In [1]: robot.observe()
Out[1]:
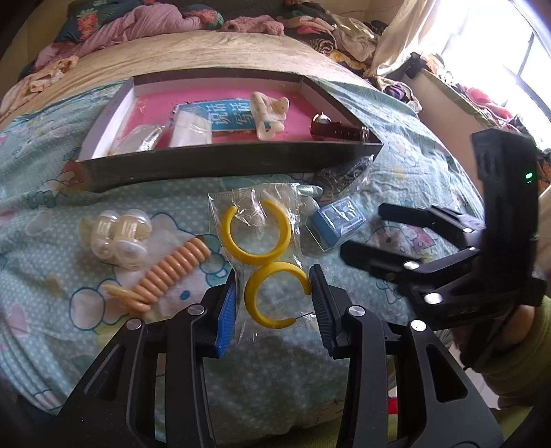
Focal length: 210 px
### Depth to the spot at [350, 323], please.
7.1 cm

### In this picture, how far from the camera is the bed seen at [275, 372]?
10.8 cm

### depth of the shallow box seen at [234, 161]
16.2 cm

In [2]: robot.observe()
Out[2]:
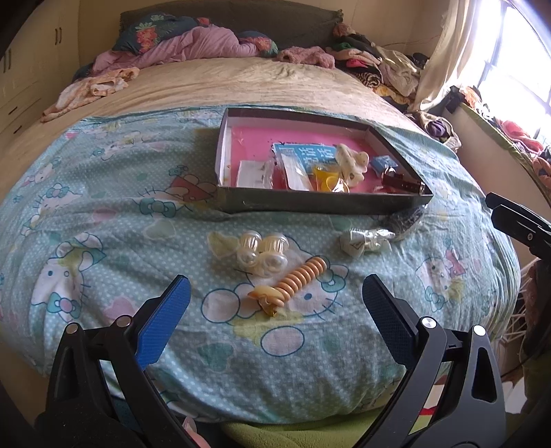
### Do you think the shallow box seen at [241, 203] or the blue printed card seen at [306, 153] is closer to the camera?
The shallow box

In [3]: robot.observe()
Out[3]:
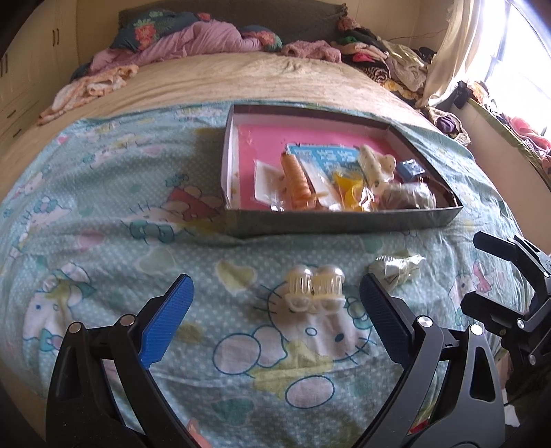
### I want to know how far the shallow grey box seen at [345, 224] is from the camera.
17.7 cm

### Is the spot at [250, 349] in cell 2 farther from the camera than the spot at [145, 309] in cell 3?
Yes

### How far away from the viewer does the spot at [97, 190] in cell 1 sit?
12.8 cm

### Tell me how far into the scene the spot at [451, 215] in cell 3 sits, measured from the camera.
20.7 cm

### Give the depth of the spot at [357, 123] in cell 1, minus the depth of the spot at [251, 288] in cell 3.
8.7 cm

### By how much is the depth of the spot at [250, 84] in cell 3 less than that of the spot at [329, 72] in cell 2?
58.3 cm

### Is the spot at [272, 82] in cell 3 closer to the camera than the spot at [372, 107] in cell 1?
No

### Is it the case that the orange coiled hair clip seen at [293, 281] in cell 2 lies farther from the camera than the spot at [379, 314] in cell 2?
Yes

